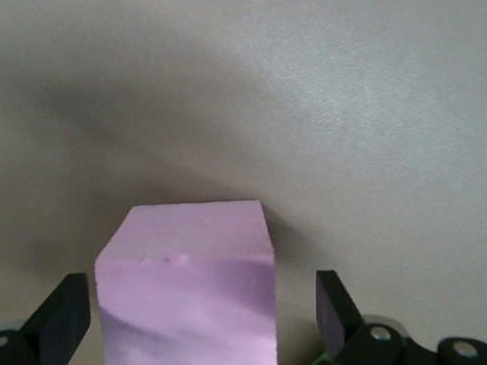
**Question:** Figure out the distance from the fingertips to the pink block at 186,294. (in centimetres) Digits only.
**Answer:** 3.9

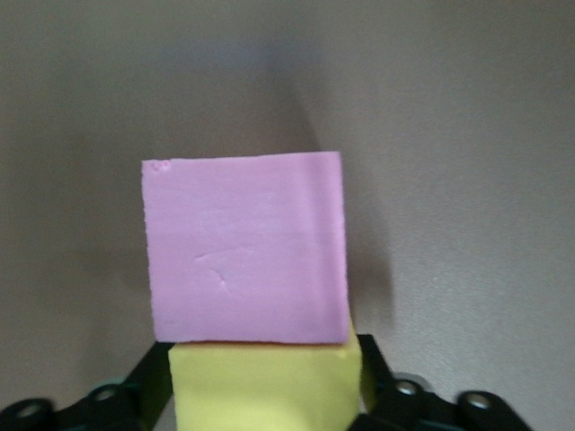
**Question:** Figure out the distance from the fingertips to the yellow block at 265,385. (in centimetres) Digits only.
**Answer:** 5.2

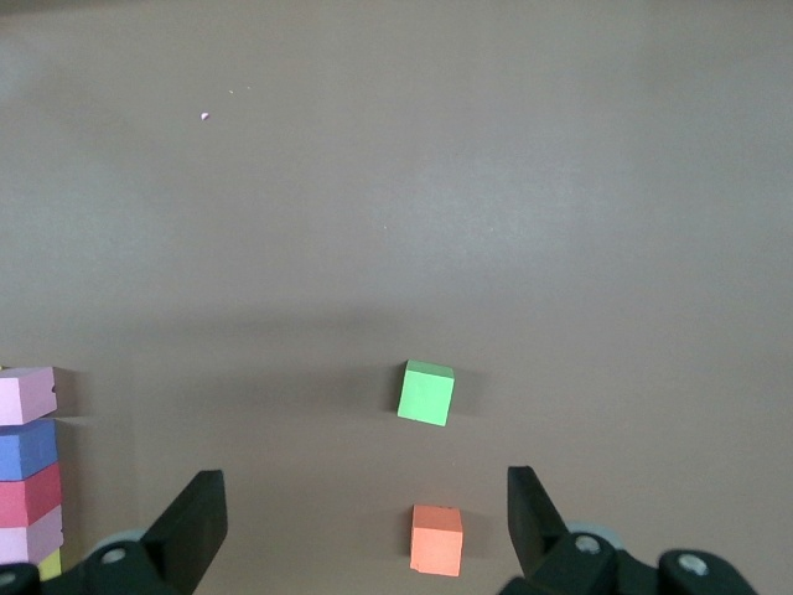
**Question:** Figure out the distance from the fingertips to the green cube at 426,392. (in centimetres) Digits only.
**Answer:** 42.4

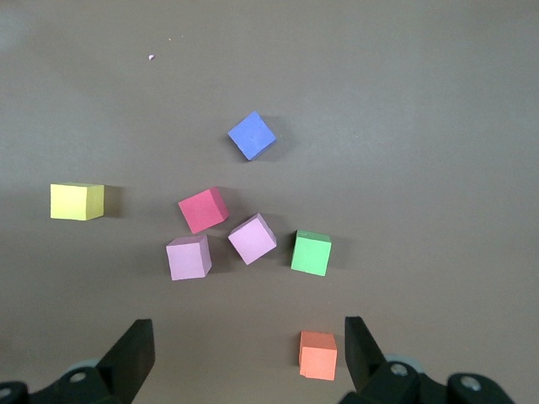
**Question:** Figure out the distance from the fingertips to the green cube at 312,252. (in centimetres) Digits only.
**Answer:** 40.5

